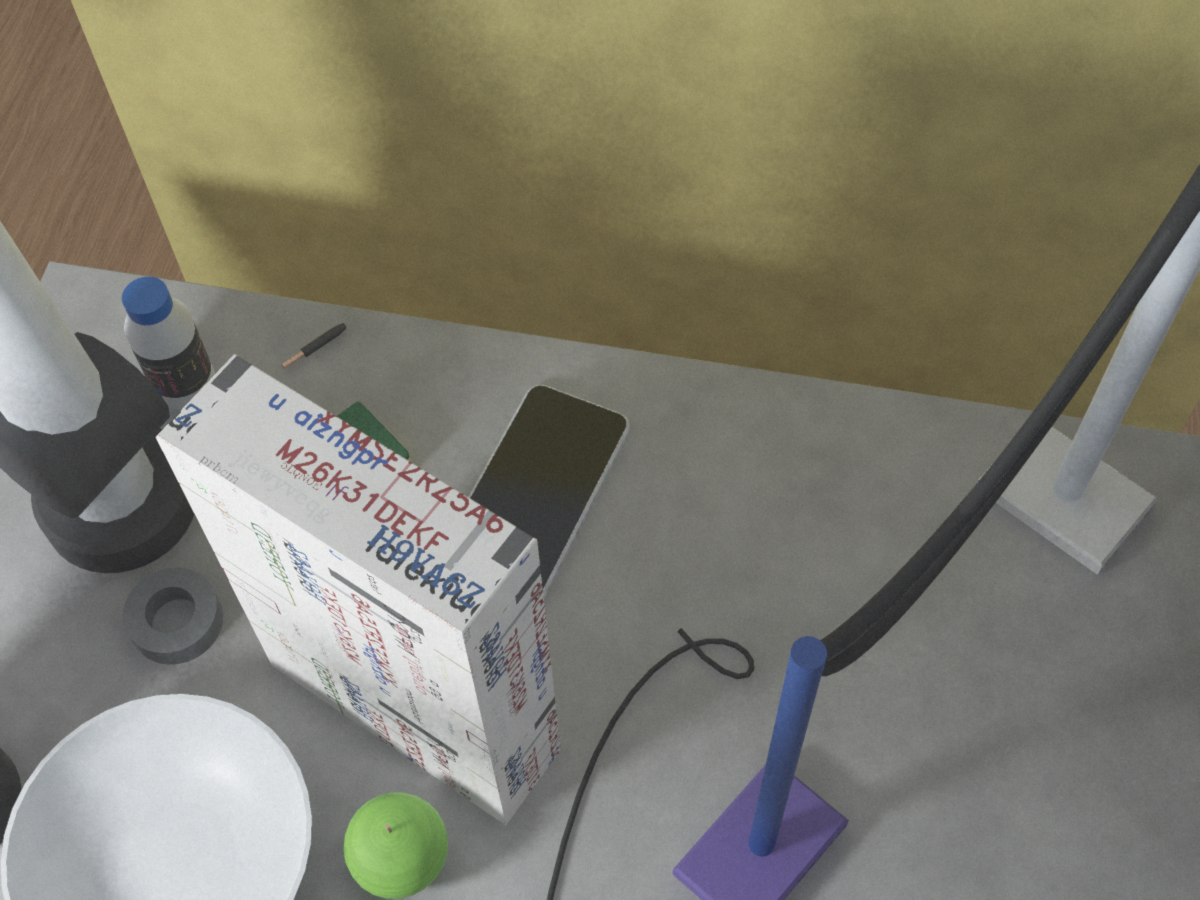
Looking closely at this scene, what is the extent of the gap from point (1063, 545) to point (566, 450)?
33.4cm

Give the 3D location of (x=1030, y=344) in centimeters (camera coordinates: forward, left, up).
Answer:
(130.8, -35.4, 8.7)

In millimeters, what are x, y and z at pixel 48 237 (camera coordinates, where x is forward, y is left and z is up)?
(2336, 809, 312)

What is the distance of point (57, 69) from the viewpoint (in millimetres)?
2502

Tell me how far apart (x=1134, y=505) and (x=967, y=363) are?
0.324 meters

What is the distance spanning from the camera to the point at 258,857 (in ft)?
3.109

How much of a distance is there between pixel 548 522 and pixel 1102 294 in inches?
19.32

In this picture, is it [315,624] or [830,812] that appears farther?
[830,812]

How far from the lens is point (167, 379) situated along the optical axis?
1.080m

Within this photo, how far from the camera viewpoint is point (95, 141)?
2.427 meters

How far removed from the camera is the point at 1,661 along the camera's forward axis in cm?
102.0

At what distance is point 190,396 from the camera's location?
1.103m

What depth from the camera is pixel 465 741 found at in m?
0.860

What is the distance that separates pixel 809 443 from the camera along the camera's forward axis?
1091 millimetres

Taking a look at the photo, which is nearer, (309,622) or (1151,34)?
(309,622)

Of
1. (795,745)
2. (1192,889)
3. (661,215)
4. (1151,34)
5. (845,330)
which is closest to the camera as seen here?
(795,745)

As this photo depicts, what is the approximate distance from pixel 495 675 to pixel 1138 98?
59.7cm
